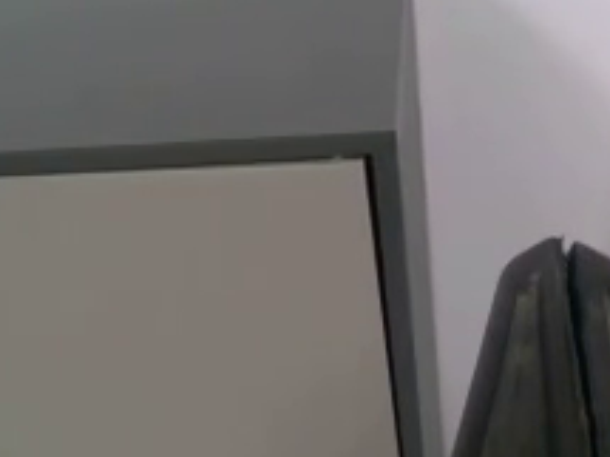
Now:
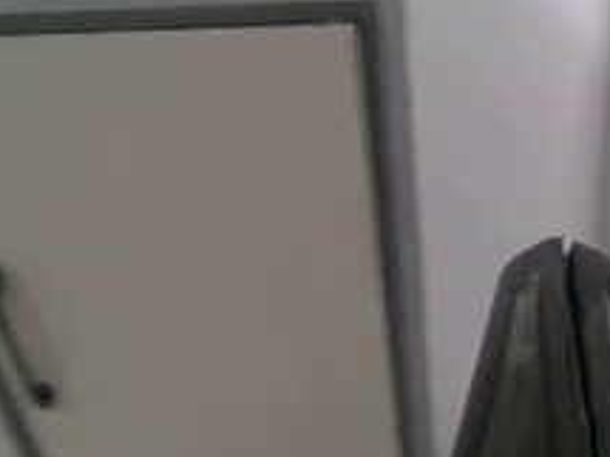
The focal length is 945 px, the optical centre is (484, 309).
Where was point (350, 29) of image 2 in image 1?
[359, 165]
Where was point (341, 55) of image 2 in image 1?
[351, 196]
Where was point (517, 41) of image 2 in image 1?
[548, 116]
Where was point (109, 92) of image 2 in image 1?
[51, 242]
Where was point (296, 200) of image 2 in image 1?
[289, 360]
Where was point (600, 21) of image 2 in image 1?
out of view
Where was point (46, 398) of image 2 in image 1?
out of view
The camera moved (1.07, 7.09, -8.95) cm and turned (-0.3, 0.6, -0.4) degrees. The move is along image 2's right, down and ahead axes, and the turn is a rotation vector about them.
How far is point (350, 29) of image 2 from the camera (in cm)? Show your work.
In image 1: (359, 165)
Lens distortion: small
Without the rotation = (359, 165) rotated by (0.3, -0.6, 0.4) degrees = (350, 159)
Parallax in y = 159 - 29 = 130 px
Pixels from centre = 159 - 309 = -150 px
Depth = (focal length · move down - pixels from centre · move ahead) / parallax = (945 · 7.09 - (-150) · (-8.95)) / 130 = (6700.05 - 1342.5) / 130 = 5357.55 / 130 = 41.2 cm
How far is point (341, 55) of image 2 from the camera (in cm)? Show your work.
In image 1: (351, 196)
Lens distortion: small
Without the rotation = (351, 196) rotated by (0.3, -0.6, 0.4) degrees = (342, 190)
Parallax in y = 190 - 55 = 135 px
Pixels from centre = 190 - 309 = -119 px
Depth = (focal length · move down - pixels from centre · move ahead) / parallax = (945 · 7.09 - (-119) · (-8.95)) / 135 = (6700.05 - 1065.05) / 135 = 5635 / 135 = 41.7 cm
